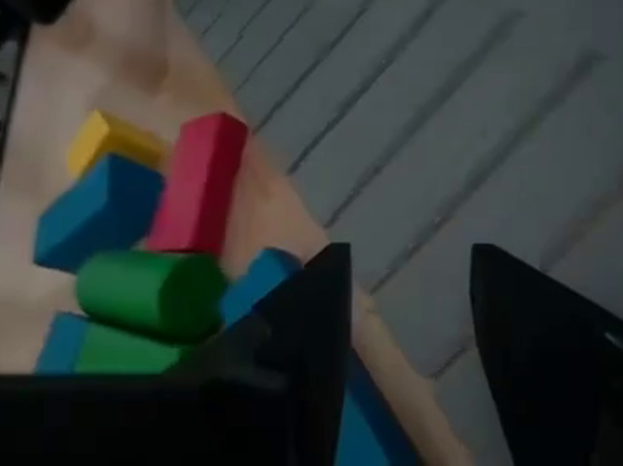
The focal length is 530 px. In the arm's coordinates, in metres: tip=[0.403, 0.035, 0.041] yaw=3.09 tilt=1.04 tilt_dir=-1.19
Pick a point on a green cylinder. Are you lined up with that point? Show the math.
Green cylinder: pixel (152, 291)
Where the gripper would land if it went straight down: (498, 312)
Error right in the picture ≈ -0.120 m
Error up in the picture ≈ 0.022 m
Picture right, in the arm's axes = (cos(yaw), sin(yaw)) = (cos(3.09), sin(3.09)) = (-0.999, 0.052)
Picture up, in the arm's axes = (-sin(yaw), cos(yaw)) = (-0.052, -0.999)
Move = error right · picture right + error up · picture up = -0.120 · (-0.999, 0.052) + 0.022 · (-0.052, -0.999) = (0.119, -0.028) m
Goal = tip + move = (0.403, 0.035) + (0.119, -0.028) = (0.522, 0.007) m
Distance to move = √(0.119² + (-0.028)²) = 0.122 m
Lined up (within 0.02 m)? 0.122 ≥ 0.02, so no
